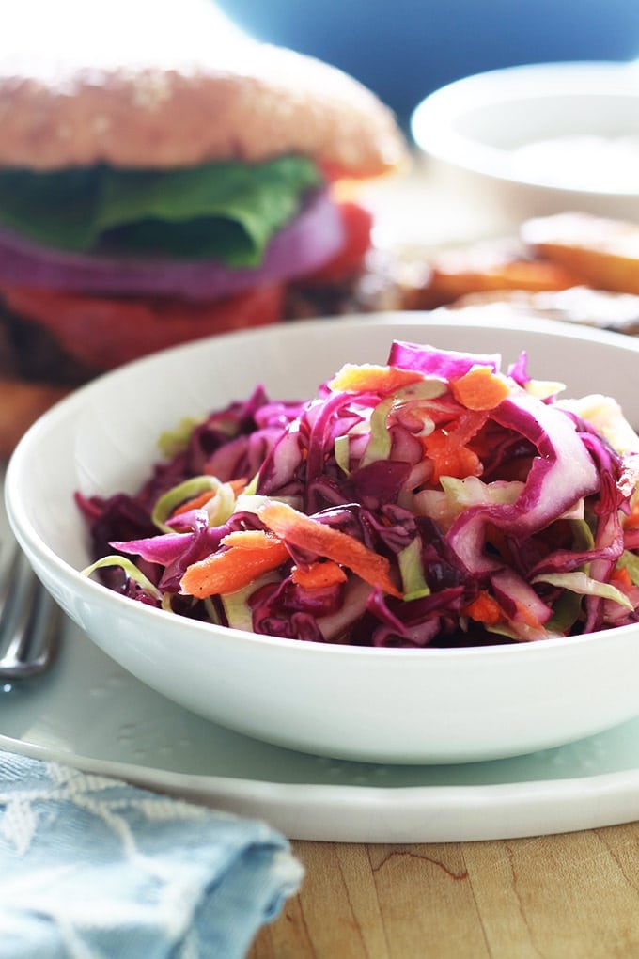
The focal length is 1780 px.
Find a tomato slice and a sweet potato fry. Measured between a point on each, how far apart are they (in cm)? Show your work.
Tomato slice: pixel (350, 247), depth ≈ 55.8 cm
Sweet potato fry: pixel (490, 275), depth ≈ 53.6 cm
Offset in the image plane ≈ 4.3 cm
Depth offset = 55.8 - 53.6 = 2.2 cm
Straight-line distance = sqrt(offset in the image plane^2 + depth offset^2) = sqrt(4.3^2 + 2.2^2) = 4.8 cm
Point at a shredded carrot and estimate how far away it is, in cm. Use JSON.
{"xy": [327, 542], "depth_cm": 36.4}
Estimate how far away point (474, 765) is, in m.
0.368
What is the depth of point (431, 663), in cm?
34.0
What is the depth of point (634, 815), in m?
0.362
